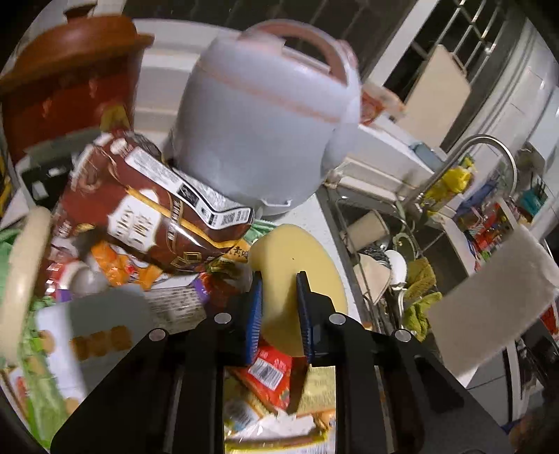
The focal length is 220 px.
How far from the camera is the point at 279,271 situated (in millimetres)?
124

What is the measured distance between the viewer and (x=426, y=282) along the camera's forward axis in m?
0.387

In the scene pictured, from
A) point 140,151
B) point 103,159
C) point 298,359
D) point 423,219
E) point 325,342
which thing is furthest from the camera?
point 423,219

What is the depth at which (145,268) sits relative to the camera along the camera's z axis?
0.154 metres

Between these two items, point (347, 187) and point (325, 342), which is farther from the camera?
point (347, 187)

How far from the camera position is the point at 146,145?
0.147 metres

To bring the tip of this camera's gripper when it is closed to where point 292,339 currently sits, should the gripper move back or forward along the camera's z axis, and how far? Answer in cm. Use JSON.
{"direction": "back", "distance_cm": 2.0}

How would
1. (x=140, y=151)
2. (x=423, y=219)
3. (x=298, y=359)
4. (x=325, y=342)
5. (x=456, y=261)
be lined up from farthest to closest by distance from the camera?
(x=456, y=261), (x=423, y=219), (x=298, y=359), (x=140, y=151), (x=325, y=342)

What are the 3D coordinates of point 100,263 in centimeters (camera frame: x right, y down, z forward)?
(-16.1, 3.2, 13.9)

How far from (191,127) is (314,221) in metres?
0.228

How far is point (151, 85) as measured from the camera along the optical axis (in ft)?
0.839

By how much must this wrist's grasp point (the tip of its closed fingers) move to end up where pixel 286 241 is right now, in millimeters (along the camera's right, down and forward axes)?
(4, -25, 15)

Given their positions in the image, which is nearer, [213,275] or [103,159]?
[103,159]

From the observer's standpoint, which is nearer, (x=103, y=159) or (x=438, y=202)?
(x=103, y=159)

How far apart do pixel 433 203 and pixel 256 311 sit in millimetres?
649

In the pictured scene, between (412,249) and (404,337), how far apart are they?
0.484 meters

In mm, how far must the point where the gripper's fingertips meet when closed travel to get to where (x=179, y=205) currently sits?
95

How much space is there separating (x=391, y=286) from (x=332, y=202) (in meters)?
0.224

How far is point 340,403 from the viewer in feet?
0.147

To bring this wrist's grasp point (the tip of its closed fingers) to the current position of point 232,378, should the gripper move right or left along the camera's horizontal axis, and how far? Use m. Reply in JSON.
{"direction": "left", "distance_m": 0.036}

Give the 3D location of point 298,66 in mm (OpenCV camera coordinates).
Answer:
(13, -128, 135)

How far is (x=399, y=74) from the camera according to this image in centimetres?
48.0

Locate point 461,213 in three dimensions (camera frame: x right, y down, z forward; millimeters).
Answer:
(882, -68, 776)

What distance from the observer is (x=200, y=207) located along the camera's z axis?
0.563 feet

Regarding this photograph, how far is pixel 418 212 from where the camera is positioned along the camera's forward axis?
0.465 meters

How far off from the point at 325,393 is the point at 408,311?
0.307 meters

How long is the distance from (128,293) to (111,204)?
2.78 inches
